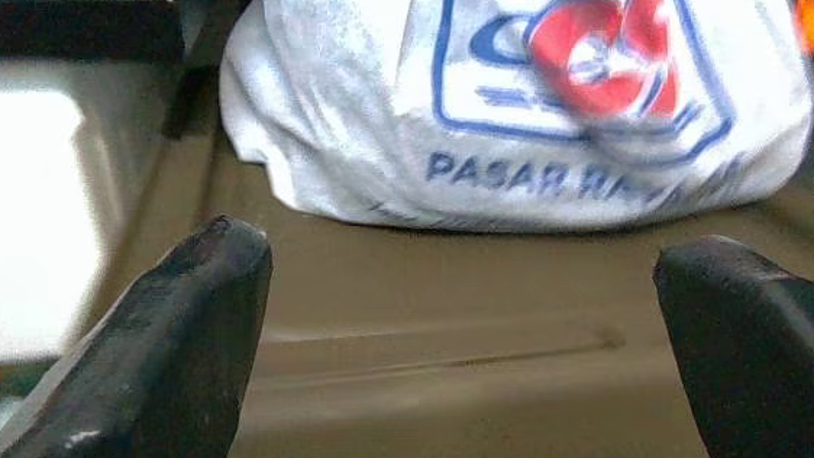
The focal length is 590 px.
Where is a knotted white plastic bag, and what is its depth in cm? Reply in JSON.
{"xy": [536, 76], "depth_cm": 27.4}
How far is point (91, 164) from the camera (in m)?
0.32
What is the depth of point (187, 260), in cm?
7.5
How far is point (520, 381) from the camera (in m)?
0.21
